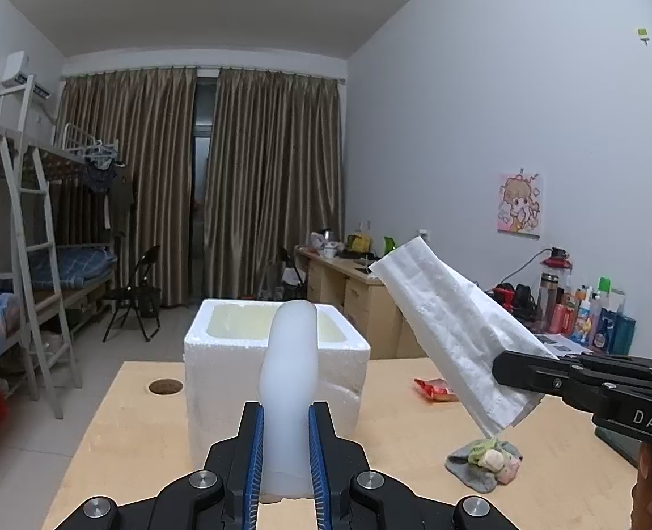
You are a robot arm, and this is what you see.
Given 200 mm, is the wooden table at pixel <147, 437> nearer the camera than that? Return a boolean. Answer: False
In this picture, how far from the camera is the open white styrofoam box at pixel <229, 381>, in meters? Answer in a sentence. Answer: The distance between the lens and the open white styrofoam box at pixel <229, 381> is 0.296 m.
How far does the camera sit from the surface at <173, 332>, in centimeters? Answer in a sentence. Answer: The estimated depth of the surface at <173, 332> from the camera is 275.2 cm.
